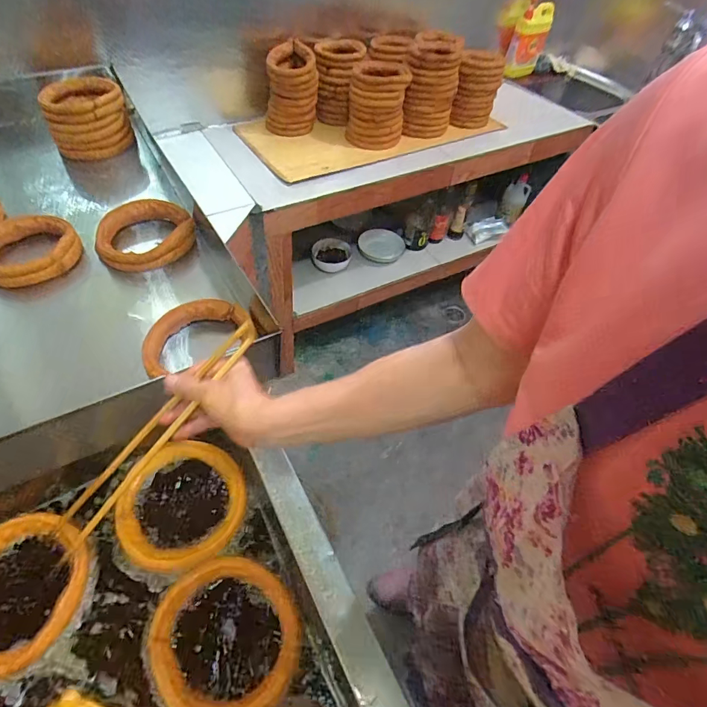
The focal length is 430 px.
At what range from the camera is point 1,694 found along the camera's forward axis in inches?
18.18

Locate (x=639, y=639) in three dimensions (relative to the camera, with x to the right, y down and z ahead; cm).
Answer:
(13.3, 13.3, 23.0)

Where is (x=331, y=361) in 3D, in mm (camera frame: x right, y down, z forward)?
(-89, 19, 1620)

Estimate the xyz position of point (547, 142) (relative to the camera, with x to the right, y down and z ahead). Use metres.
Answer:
(0.638, -0.707, 1.421)

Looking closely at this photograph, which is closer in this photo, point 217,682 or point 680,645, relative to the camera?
point 680,645

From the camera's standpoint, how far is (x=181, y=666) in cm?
49.7

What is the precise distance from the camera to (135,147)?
1.00 m

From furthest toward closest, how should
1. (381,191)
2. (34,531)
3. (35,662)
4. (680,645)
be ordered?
1. (381,191)
2. (34,531)
3. (35,662)
4. (680,645)

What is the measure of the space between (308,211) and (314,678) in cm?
92.8

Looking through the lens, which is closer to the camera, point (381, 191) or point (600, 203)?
point (600, 203)

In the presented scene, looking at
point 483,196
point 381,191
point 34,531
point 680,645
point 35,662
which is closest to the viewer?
point 680,645

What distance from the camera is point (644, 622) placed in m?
0.23

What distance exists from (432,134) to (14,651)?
1468mm

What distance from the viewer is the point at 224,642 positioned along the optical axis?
1.689ft

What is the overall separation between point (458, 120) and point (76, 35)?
114.2cm

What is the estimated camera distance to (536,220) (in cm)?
29.9

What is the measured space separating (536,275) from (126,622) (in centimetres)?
57.4

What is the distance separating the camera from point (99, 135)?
92.2cm

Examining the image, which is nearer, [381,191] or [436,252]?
[381,191]

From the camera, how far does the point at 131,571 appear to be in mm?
538

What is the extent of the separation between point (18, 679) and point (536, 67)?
95.83 inches

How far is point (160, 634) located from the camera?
509 mm

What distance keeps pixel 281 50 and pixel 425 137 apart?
19.92 inches
